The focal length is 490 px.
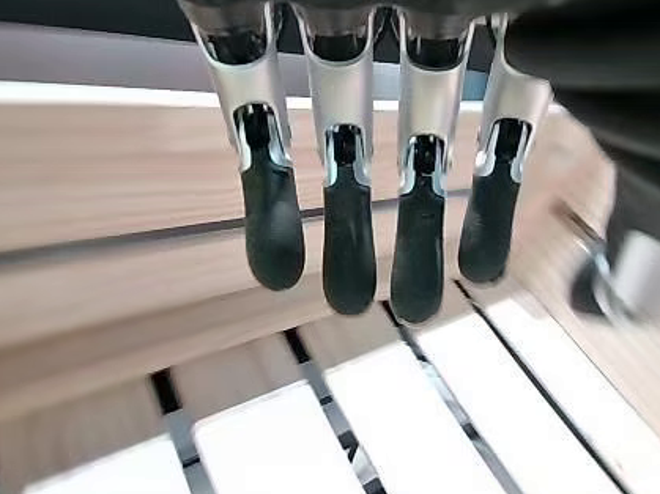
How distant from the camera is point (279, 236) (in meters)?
0.120

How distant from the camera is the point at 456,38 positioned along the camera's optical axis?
9.9 cm

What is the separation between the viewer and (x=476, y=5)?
0.187 feet

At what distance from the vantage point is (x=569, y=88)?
7.3 centimetres

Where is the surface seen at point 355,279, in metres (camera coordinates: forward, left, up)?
(0.121, -0.006, -0.008)

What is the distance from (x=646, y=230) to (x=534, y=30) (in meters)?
0.083

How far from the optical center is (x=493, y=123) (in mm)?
129

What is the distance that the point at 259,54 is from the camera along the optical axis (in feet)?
0.346

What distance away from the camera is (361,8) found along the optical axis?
71mm

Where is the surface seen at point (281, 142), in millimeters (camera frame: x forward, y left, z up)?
(122, 11, 25)

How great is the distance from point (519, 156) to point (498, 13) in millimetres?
79

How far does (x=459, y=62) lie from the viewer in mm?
111

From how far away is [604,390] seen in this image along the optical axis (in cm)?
39.9

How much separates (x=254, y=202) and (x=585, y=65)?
0.080 m

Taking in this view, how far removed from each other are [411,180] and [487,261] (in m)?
0.029

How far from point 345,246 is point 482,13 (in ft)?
0.231

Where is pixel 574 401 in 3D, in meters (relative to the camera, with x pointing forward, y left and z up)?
(0.385, -0.200, -0.128)
